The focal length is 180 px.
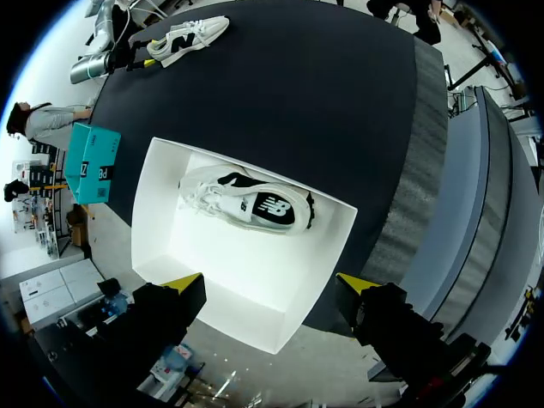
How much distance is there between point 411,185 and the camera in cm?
31.9

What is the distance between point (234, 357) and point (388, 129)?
83.08 inches

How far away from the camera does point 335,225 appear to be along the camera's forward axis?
309 mm

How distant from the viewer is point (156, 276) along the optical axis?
34.0 centimetres

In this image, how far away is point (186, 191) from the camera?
35.2 cm

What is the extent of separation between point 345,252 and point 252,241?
0.676ft

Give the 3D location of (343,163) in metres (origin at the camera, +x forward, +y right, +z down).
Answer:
(0.350, 0.148, -0.084)

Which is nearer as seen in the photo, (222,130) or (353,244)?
(353,244)

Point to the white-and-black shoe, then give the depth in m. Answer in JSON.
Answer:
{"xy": [250, 204], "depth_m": 0.302}

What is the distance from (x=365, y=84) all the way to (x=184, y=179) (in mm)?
478

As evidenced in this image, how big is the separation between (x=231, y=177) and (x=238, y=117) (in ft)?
0.530

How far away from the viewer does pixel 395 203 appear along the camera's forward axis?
0.331 metres

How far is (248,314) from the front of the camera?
357 mm

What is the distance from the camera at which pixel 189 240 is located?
431 mm

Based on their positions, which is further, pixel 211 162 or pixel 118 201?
pixel 118 201

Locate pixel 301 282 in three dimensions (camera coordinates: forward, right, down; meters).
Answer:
(0.381, 0.067, 0.177)

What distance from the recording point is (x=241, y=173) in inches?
14.28

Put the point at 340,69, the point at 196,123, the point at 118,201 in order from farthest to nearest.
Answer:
the point at 118,201
the point at 196,123
the point at 340,69
